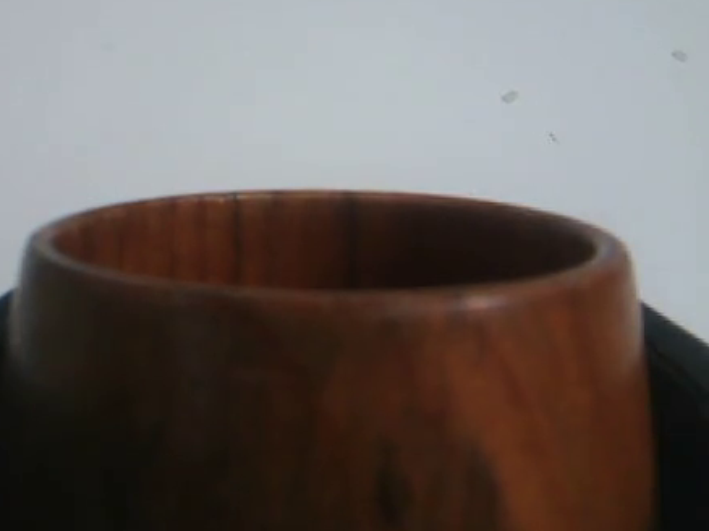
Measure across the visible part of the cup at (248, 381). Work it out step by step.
Physical size ≈ 7.0 cm
Endpoints: (5, 381), (646, 381)
Size in pixels = 646 − 5 = 641 px
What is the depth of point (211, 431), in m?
0.07
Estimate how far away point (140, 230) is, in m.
0.13
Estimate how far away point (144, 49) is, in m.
0.22
